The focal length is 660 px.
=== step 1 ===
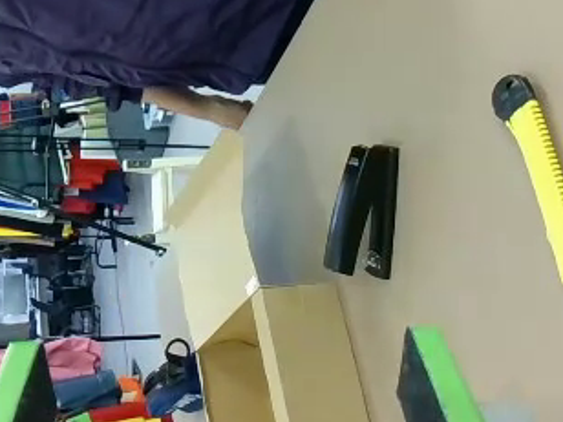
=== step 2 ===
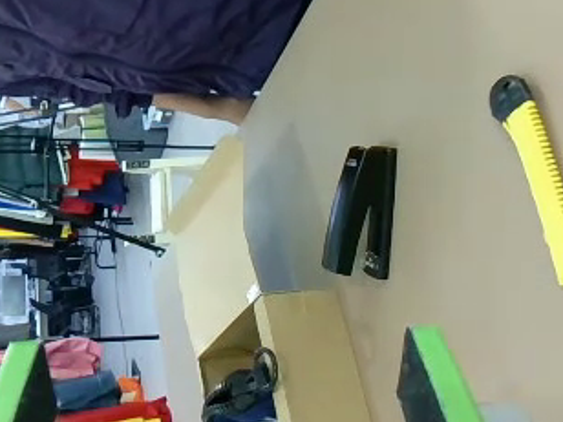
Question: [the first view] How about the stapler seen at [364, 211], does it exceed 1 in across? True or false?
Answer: True.

